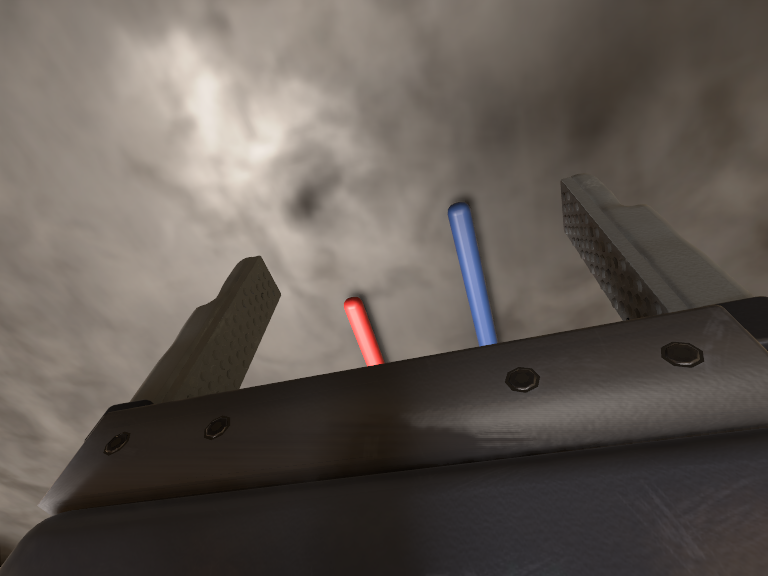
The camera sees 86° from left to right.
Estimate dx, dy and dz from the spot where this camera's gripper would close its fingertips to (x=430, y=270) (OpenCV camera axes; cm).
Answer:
(1.5, 0.8, 4.7)

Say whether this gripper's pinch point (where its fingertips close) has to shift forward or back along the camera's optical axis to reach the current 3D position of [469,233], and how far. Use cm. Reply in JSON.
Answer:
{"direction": "forward", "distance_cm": 2.6}

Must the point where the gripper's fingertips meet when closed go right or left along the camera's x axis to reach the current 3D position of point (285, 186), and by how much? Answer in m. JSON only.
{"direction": "left", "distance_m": 0.051}

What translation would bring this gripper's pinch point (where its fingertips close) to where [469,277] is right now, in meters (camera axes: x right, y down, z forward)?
(0.032, 0.012, 0.039)

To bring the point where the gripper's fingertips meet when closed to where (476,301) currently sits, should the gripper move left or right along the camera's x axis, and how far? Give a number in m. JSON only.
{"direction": "right", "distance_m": 0.037}

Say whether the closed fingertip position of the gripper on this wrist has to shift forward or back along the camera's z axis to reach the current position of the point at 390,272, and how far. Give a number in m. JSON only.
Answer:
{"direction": "forward", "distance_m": 0.049}

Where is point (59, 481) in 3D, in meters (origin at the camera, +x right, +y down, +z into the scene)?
(-0.056, 0.033, 0.071)

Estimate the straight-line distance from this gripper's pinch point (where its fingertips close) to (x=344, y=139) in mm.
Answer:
52

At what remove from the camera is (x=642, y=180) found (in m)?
0.171

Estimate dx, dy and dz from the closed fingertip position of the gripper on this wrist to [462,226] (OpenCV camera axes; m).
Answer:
(0.026, -0.010, 0.024)

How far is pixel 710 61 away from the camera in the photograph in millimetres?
146

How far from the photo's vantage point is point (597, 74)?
15.1 centimetres

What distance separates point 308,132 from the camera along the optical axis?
168 millimetres

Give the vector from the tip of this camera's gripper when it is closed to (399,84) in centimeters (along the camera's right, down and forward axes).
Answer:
(-0.2, -6.0, 0.1)

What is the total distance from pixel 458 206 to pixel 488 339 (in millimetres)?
76

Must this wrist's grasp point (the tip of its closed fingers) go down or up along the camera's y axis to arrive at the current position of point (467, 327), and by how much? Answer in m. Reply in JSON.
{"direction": "down", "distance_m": 0.038}

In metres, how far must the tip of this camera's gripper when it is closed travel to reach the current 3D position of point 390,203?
0.036

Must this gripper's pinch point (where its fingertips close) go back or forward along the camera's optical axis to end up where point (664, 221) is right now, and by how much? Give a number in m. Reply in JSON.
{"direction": "back", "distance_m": 0.054}
